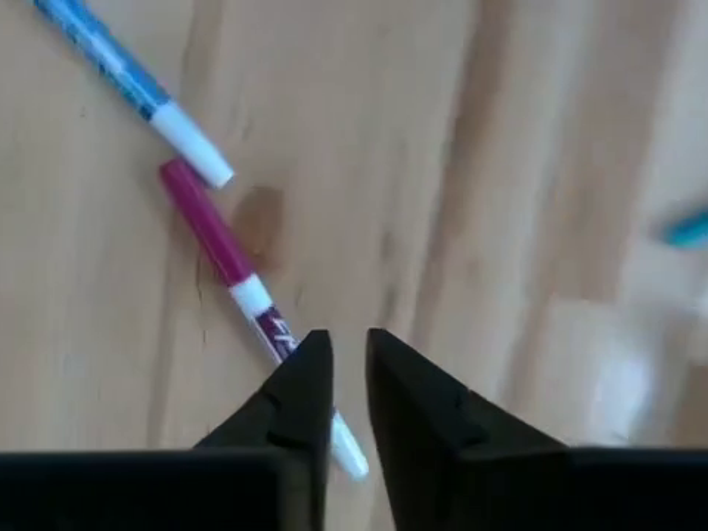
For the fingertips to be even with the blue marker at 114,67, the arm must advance 6.7 centimetres.
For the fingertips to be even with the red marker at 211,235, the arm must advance 6.0 centimetres.
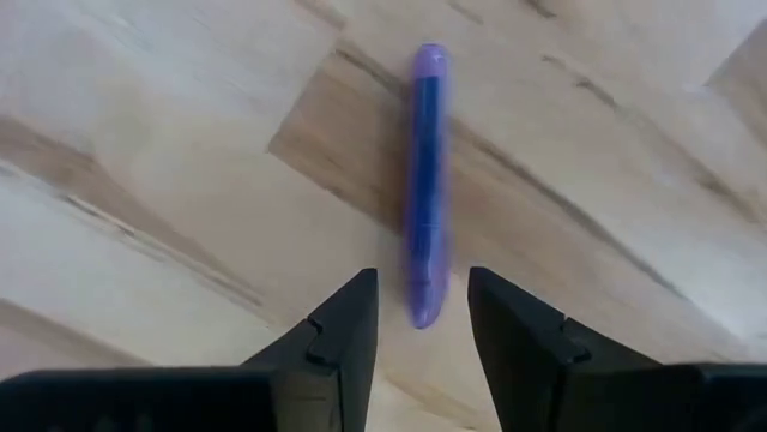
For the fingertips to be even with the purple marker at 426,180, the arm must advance 2.0 centimetres.
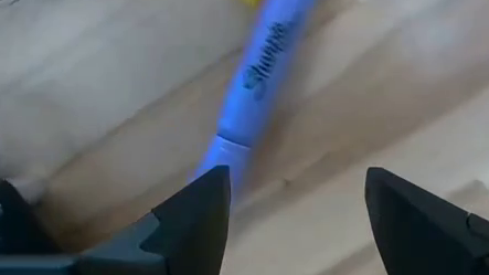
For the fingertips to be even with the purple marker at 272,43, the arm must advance 3.6 centimetres.
